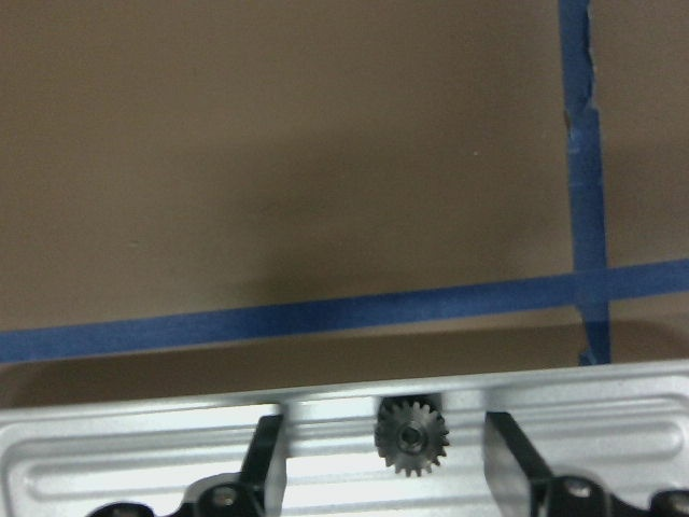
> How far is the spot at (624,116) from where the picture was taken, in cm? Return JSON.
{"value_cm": 14.5}
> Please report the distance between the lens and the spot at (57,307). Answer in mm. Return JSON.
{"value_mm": 156}
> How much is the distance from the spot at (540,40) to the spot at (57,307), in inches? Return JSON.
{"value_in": 6.5}
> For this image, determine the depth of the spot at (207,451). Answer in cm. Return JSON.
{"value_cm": 15.8}
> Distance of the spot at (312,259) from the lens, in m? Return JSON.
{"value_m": 0.152}
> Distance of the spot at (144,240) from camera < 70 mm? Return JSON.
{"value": false}
